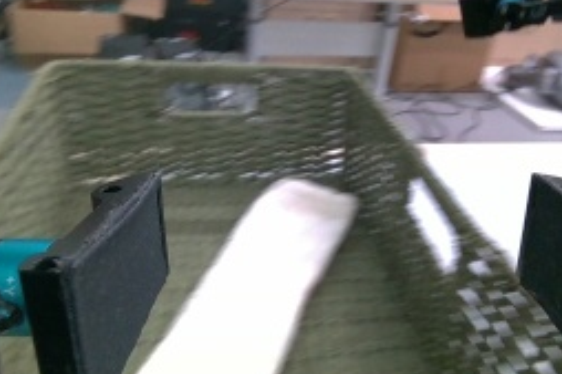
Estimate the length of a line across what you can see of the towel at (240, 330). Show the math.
Actual size: about 7.5 cm
Edges: (190, 296), (282, 358)
Size in pixels = sqrt((282 - 190)^2 + (358 - 296)^2) = 111 px
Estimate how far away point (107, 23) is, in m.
2.374
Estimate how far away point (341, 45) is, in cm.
207.2
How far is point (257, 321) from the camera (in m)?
0.313
